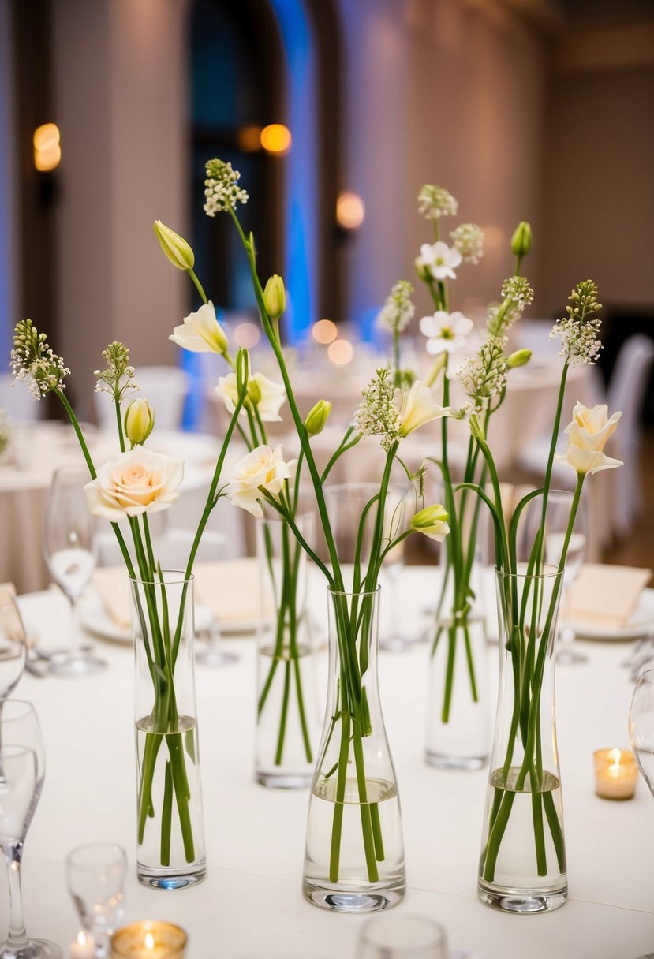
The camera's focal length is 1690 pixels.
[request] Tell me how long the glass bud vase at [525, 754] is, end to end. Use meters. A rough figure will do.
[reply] 0.2 meters
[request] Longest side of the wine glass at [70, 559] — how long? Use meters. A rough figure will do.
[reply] 0.2 meters
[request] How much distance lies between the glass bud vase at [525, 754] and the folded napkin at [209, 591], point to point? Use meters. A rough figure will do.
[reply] 0.7 meters
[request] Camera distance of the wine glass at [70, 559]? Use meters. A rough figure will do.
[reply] 1.6 meters
